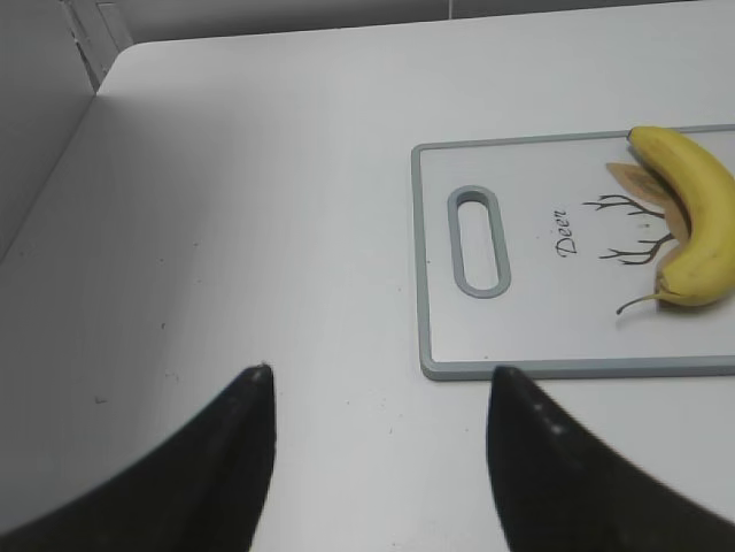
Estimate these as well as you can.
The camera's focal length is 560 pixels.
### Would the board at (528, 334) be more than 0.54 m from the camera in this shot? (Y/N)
N

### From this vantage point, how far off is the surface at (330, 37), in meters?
about 0.631 m

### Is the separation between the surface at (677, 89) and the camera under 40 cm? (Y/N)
N

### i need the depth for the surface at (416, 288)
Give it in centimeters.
about 40.6 cm

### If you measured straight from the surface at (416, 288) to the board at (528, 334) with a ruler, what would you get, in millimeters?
about 84 mm

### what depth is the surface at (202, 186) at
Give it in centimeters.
about 48.7 cm

